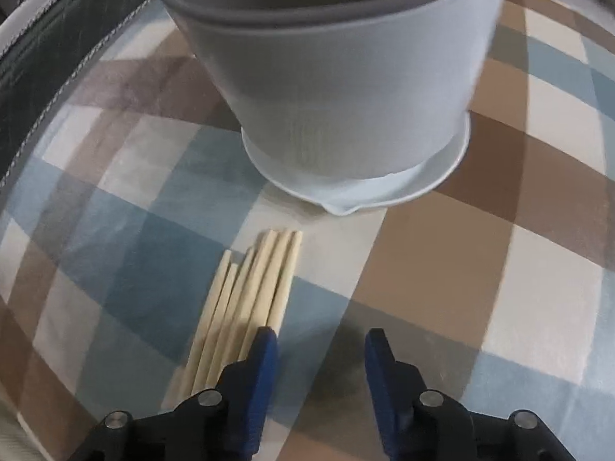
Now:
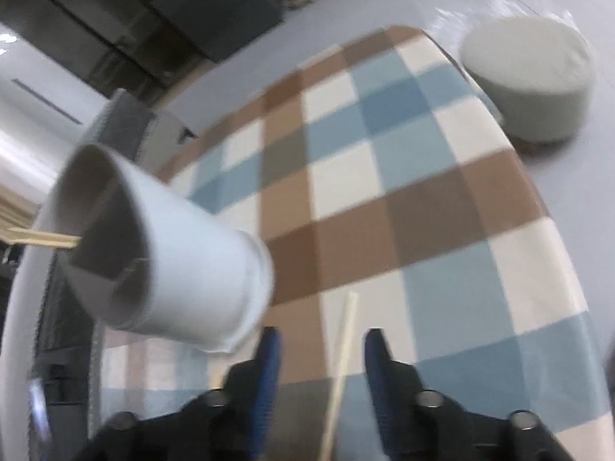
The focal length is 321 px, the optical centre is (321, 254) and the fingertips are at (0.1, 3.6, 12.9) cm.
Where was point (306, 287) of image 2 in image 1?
[501, 202]
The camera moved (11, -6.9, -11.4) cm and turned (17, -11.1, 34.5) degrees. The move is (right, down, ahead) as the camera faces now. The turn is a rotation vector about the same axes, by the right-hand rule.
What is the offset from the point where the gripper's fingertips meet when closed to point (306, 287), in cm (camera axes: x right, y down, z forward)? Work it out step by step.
Match in image 1: (501, 202)
Lens distortion: large, but it mostly cancels out here
Without the rotation = (501, 202) rotated by (-17, 11.1, -34.5) degrees = (537, 173)
Shift in x = 537 - 306 = 231 px
Pixels from centre = 537 - 321 = 216 px
Depth = (focal length * move right - pixels from centre * move ahead) / shift = (321 * 11 - 216 * (-11.4)) / 231 = (3531 - (-2462.4)) / 231 = 5993.4 / 231 = 25.9 cm
Right of the camera = (x - centre x) * depth / focal length = (306 - 321) * 25.9 / 321 = -1.2 cm
Down from the camera = (y - centre y) * depth / focal length = (287 - 254) * 25.9 / 321 = 2.7 cm
From the fingertips = (right, down, depth) - fingertips = (-1.2, 2.7, 25.9) - (0.1, 3.6, 12.9) = (-1.3, -0.9, 13.0) cm
Is that point where the fingertips would close? no
